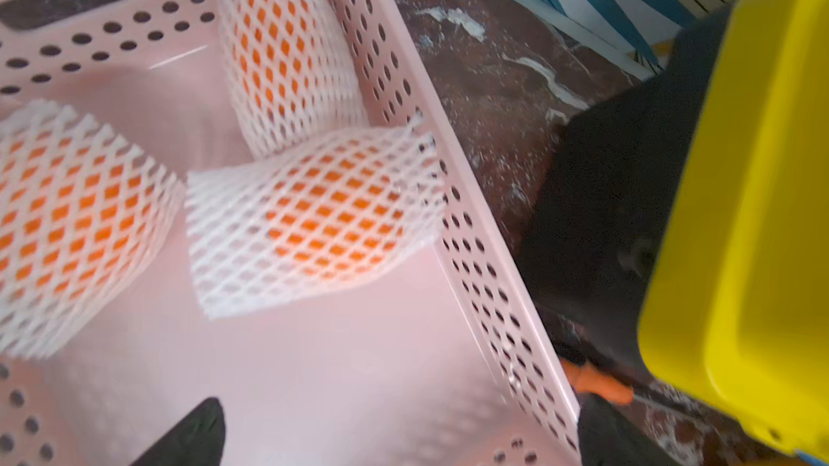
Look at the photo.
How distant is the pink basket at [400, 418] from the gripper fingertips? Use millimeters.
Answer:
Approx. 172 mm
